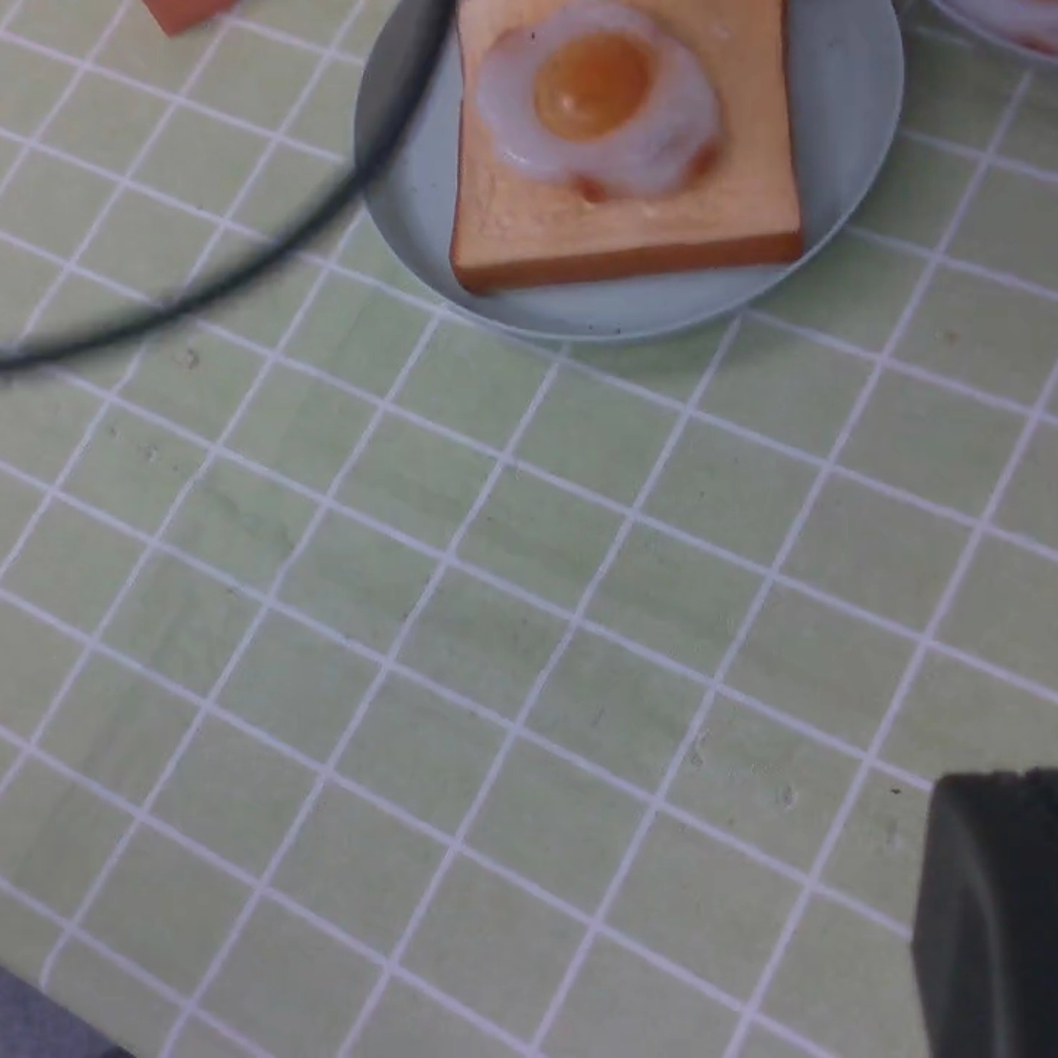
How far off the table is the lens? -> The camera is at 39.6 centimeters.
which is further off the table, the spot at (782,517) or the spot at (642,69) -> It's the spot at (642,69).
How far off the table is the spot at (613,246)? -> Its height is 1.9 centimeters.
